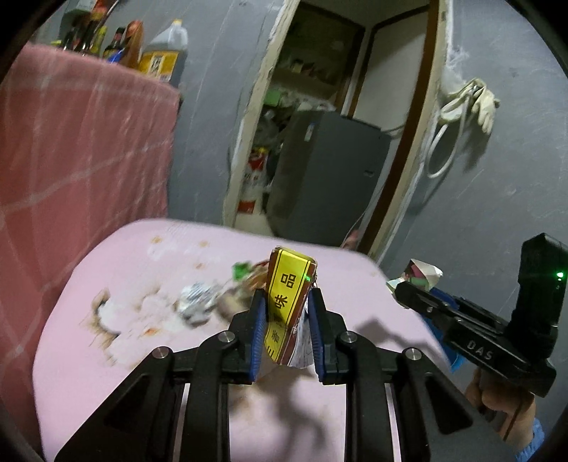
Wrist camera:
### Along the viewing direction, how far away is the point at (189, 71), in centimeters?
46.5 centimeters

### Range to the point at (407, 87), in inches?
38.4 inches

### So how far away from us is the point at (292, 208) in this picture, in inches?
47.8 inches

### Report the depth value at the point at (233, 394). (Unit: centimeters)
12.4 centimeters

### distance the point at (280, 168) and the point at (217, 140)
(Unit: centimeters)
87.8 centimeters

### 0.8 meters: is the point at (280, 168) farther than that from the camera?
yes

